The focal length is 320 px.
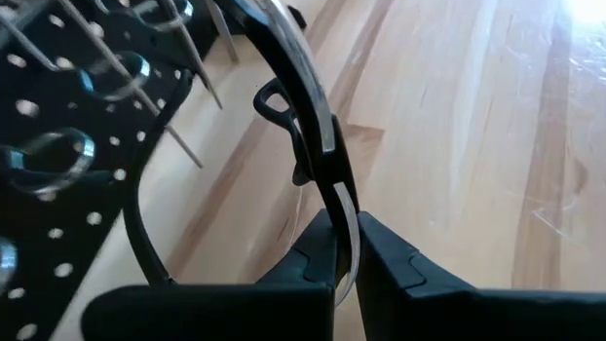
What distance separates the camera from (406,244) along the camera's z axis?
3.04 inches

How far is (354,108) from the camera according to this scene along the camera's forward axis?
20.2cm

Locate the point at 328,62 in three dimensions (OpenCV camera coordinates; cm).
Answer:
(1.9, -8.0, 23.3)

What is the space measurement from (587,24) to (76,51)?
0.289m

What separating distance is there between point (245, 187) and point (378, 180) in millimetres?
78

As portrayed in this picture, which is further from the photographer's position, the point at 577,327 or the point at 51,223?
the point at 51,223

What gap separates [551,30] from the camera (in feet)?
0.652

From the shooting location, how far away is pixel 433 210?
0.504 feet

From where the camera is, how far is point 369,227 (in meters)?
0.089

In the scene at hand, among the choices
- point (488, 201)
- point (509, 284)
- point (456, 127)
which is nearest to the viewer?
point (509, 284)

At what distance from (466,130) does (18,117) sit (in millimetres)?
210

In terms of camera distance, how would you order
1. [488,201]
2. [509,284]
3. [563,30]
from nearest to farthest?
[509,284] < [488,201] < [563,30]

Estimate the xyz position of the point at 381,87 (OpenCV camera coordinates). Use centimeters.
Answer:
(5.2, -5.5, 20.7)

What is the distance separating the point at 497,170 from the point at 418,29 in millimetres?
128

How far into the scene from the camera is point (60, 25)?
13.6 cm

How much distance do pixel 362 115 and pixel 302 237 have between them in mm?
131

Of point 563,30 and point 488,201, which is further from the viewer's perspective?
point 563,30

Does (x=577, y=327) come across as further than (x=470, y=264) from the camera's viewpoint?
No

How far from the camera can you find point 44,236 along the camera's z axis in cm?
13.7

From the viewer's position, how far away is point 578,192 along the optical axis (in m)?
0.142

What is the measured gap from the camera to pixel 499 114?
0.572ft

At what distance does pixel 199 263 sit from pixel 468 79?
19.2 centimetres

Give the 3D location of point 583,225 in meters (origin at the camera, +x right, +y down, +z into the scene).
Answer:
(0.122, 0.024, 0.134)
